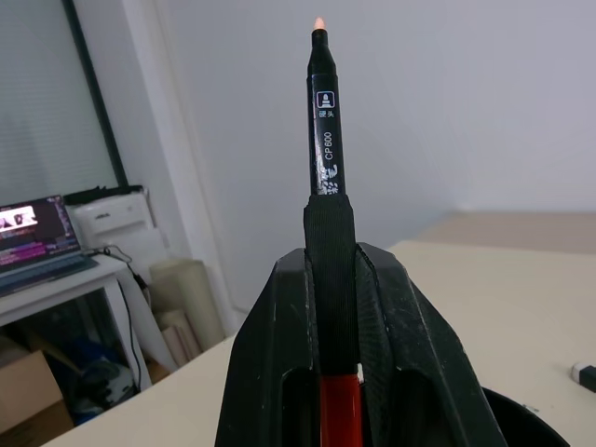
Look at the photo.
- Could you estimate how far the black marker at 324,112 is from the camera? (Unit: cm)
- Approx. 10.8 cm.
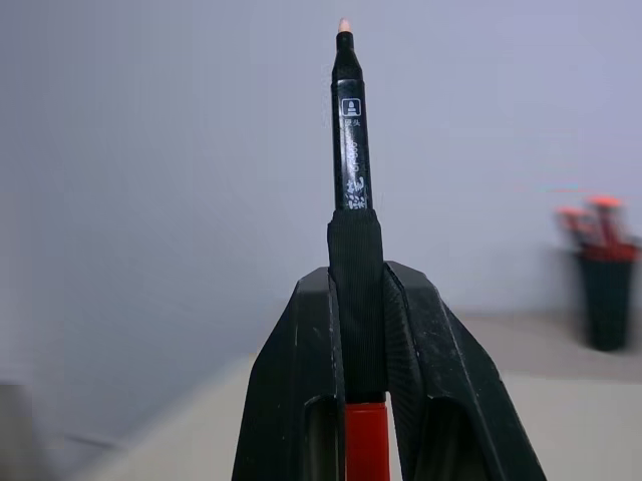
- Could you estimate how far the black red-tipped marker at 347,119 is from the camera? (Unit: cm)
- Approx. 10.7 cm.
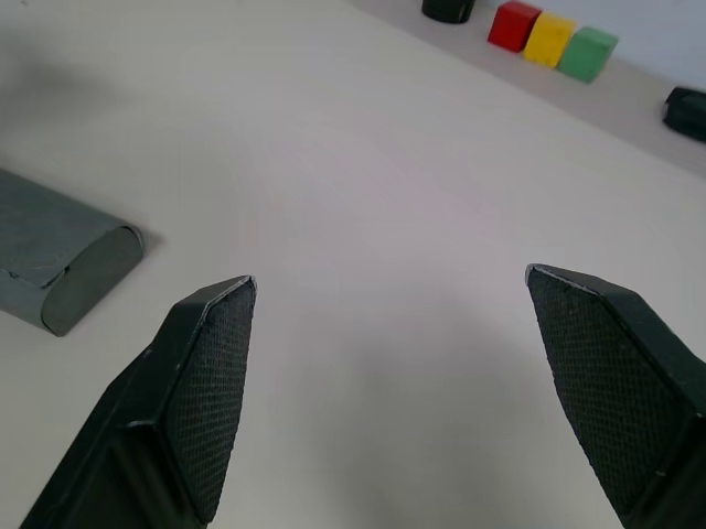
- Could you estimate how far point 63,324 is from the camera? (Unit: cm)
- Approx. 19.5 cm.
